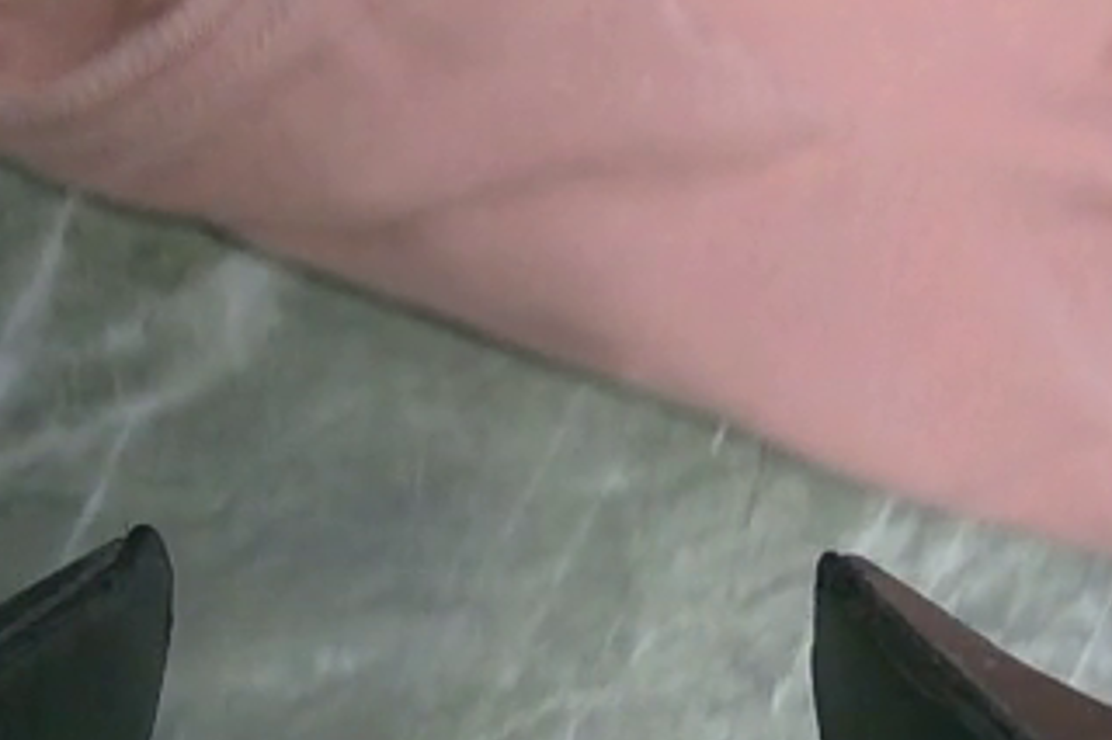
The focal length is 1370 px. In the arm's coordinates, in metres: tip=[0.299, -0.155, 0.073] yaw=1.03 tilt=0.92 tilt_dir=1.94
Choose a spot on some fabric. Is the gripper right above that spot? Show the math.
Fabric: pixel (1012, 39)
Going straight down, the gripper lands at: (236, 467)
Gap right in the picture ≈ 0.161 m
Gap up in the picture ≈ 0.068 m
Picture right, in the arm's axes = (cos(yaw), sin(yaw)) = (cos(1.03), sin(1.03)) = (0.515, 0.857)
Picture up, in the arm's axes = (-sin(yaw), cos(yaw)) = (-0.857, 0.515)
Move = gap right · picture right + gap up · picture up = 0.161 · (0.515, 0.857) + 0.068 · (-0.857, 0.515) = (0.025, 0.173) m
Target = tip + move = (0.299, -0.155) + (0.025, 0.173) = (0.324, 0.018) m
Length of the move = √(0.025² + 0.173²) = 0.175 m
Lined up (within 0.02 m)? 0.175 ≥ 0.02, so no
